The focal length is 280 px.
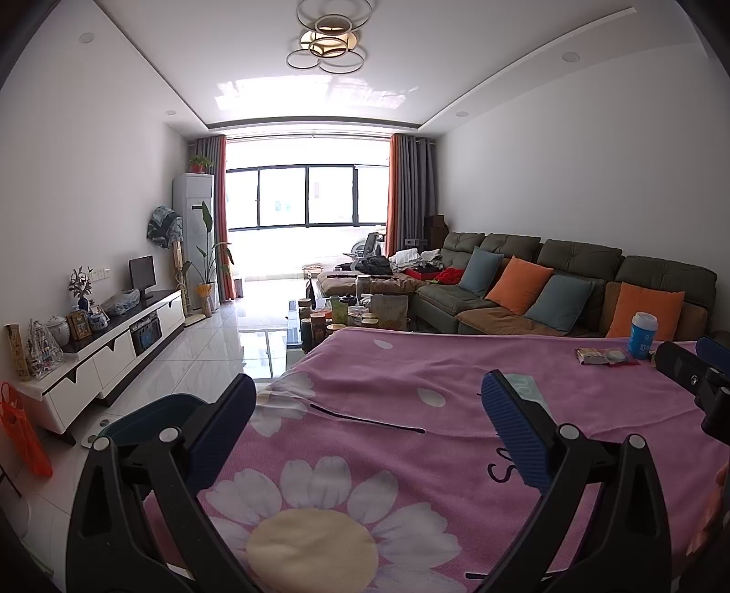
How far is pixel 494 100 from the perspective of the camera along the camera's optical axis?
2143 millimetres

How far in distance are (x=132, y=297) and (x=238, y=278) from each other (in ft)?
6.72

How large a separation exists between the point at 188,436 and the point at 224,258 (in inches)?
146.36

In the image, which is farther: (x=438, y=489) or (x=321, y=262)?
(x=321, y=262)

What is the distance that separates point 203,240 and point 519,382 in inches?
134.33

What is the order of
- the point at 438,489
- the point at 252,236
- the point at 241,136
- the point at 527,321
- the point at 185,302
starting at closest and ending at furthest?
1. the point at 438,489
2. the point at 527,321
3. the point at 185,302
4. the point at 241,136
5. the point at 252,236

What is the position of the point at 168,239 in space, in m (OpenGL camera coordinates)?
(-2.157, 0.588, -2.406)

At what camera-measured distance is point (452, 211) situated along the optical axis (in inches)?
136.66

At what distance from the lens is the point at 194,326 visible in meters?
2.54

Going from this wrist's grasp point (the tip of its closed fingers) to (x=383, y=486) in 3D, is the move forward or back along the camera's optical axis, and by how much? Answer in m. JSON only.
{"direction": "forward", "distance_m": 0.043}

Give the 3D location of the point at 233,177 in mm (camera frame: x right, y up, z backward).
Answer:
(-2408, 2080, -4271)

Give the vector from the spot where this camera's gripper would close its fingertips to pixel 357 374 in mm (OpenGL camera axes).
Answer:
(-15, -67, -213)

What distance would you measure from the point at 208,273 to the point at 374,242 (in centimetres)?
214.9

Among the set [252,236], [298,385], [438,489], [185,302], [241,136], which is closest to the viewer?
[438,489]

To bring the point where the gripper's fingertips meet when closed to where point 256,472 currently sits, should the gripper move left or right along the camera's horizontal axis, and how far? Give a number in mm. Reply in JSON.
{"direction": "left", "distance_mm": 90}

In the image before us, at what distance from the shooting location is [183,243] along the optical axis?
2.66 metres

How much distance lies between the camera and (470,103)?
7.689ft

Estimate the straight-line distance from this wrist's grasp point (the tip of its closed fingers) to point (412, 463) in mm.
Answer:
132

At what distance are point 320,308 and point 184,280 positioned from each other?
207.4cm

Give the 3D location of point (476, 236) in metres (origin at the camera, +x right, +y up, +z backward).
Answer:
(1.083, 0.583, -2.662)

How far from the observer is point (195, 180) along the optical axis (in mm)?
2706

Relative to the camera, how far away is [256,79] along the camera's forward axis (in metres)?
1.86

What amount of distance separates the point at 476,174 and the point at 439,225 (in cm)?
89.4

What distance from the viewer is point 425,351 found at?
423 millimetres

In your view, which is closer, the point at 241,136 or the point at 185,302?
the point at 185,302

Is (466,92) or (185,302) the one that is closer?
(466,92)

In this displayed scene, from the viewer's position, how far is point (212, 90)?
6.084 ft
